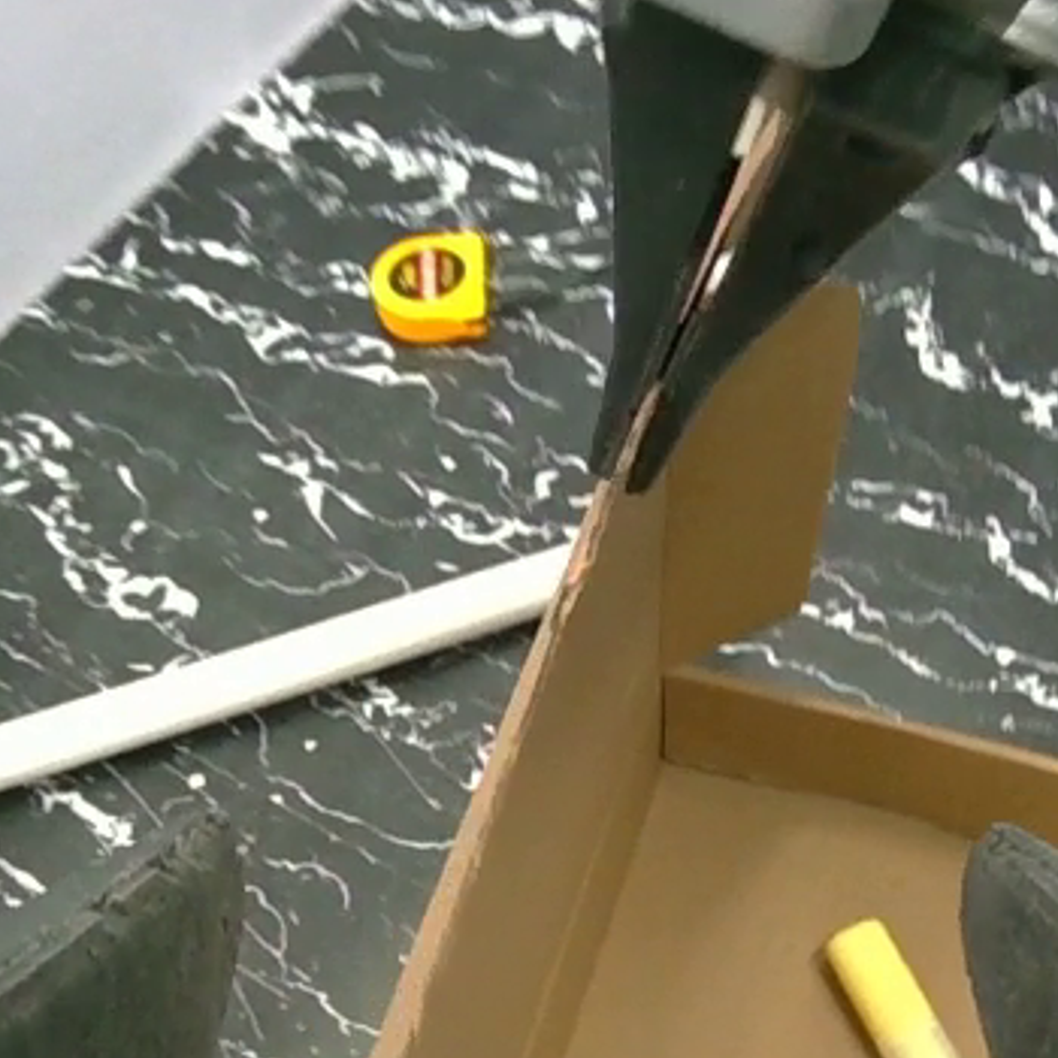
To grasp the yellow tape measure, the gripper must open about 5.7 centimeters.
The segment joining the yellow tape measure at <430, 273> and the white pipe at <352, 645> has a length of 22.1 centimeters.
The camera is separated from the yellow tape measure by 65.6 centimeters.
